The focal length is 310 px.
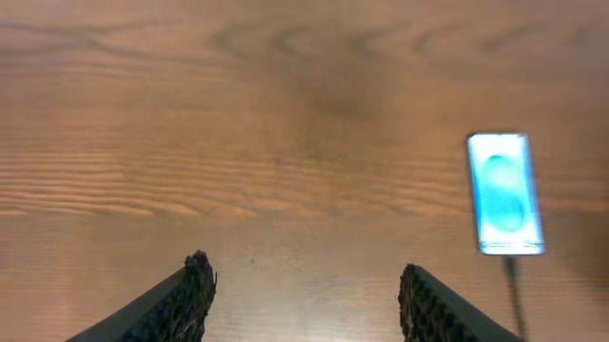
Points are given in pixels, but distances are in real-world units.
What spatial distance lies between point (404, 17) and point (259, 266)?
40.7 cm

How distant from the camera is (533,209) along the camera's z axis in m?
0.391

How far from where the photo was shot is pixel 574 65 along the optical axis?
0.442m

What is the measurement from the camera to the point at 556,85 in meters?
0.435

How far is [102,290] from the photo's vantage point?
36.9 cm

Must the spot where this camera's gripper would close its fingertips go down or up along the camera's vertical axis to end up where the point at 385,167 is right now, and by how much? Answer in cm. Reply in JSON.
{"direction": "up", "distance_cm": 3.9}

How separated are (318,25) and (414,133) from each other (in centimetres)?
21.0

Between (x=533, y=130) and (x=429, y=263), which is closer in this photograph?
(x=429, y=263)

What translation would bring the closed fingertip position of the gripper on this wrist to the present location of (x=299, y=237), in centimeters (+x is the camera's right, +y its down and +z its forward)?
(-0.8, 4.9, 29.0)

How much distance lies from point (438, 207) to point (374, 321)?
6.36 inches

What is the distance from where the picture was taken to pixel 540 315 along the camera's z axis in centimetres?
36.7

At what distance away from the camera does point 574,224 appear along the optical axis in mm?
392

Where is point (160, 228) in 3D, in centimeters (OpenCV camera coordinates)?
(-18.3, 7.1, 38.5)

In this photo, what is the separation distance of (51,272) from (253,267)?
24.5cm

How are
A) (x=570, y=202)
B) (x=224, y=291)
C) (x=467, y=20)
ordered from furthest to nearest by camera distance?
(x=467, y=20) > (x=570, y=202) > (x=224, y=291)

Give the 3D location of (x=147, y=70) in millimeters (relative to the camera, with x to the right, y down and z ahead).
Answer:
(-223, -142, 432)

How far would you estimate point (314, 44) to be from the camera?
1.454 ft

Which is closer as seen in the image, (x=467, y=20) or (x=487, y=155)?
(x=487, y=155)

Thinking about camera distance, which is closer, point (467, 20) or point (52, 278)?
point (52, 278)

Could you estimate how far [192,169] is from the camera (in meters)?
0.402

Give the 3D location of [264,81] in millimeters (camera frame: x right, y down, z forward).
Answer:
(-59, -126, 430)

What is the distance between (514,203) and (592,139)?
154mm

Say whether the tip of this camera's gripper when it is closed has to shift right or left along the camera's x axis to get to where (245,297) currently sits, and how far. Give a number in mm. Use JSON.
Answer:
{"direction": "left", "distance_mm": 72}

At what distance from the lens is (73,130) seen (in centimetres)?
41.1

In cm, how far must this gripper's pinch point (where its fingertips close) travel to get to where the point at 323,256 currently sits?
29.5

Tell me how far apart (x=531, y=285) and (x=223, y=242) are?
0.382 m

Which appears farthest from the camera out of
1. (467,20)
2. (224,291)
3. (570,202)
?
(467,20)
